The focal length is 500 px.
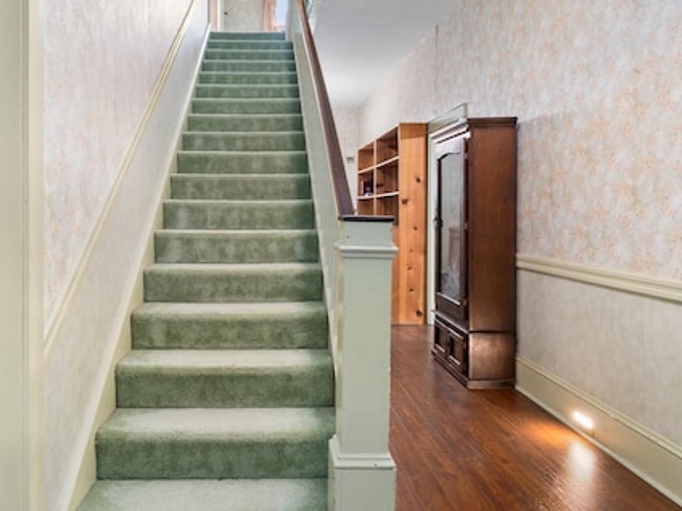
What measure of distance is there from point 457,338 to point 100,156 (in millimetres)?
2712

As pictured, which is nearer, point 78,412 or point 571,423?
point 78,412

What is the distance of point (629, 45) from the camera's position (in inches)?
98.6

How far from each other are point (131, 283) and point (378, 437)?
4.49 feet

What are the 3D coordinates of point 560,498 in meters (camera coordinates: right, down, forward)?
(0.88, 0.99, 2.25)

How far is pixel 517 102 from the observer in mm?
3572

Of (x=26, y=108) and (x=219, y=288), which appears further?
(x=219, y=288)

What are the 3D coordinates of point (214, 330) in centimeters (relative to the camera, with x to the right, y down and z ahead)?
(-60, 35, 232)

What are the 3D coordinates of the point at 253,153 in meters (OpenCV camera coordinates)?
(-0.62, -0.72, 3.41)

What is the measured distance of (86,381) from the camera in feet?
5.82

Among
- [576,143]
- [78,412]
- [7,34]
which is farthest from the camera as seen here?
[576,143]

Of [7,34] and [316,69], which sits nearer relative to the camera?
[7,34]

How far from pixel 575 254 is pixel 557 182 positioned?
450 millimetres

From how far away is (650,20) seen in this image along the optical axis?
238 cm

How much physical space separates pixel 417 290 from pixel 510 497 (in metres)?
3.37

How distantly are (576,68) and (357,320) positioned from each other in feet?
7.15

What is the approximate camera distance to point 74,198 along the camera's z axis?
5.31 ft

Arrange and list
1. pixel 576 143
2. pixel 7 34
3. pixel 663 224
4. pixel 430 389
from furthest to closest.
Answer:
pixel 430 389
pixel 576 143
pixel 663 224
pixel 7 34

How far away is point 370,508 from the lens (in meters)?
1.63

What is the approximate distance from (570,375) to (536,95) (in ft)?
5.60

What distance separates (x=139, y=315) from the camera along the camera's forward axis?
7.42 ft

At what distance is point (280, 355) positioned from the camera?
88.9 inches

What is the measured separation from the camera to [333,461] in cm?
166
